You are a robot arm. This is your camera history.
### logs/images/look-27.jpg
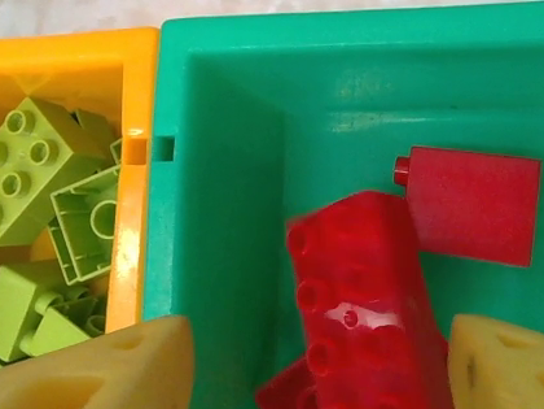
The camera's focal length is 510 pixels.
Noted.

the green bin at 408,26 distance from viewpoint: 0.12m.
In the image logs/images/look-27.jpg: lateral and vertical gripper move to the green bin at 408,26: Right 0.02m, up 0.05m.
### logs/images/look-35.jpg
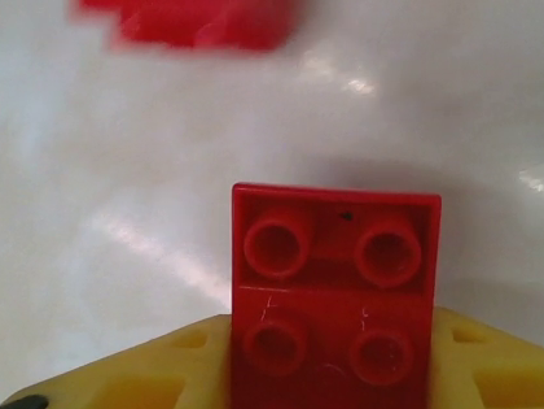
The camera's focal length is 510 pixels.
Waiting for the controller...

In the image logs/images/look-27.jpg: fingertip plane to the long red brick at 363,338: 0.03m.
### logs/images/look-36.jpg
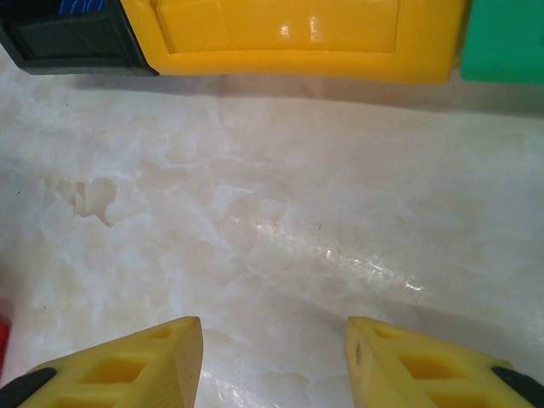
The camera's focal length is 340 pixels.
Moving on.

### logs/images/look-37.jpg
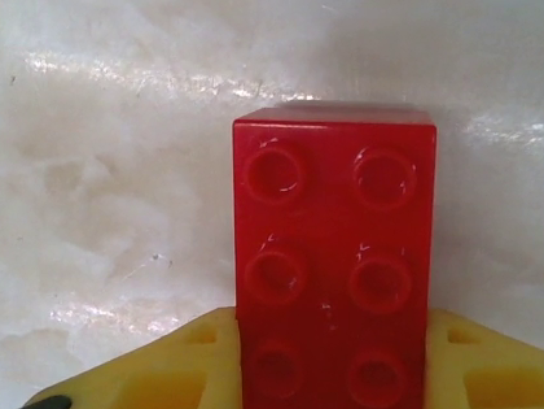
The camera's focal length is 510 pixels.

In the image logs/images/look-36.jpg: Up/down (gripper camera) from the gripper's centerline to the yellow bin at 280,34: Up.
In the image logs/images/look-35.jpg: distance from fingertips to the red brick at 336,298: 0.02m.
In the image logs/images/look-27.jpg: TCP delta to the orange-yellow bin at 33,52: Left 0.08m, up 0.03m, forward 0.08m.
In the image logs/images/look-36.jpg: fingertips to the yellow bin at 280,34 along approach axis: 0.06m.
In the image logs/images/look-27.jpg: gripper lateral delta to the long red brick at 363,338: Right 0.01m.
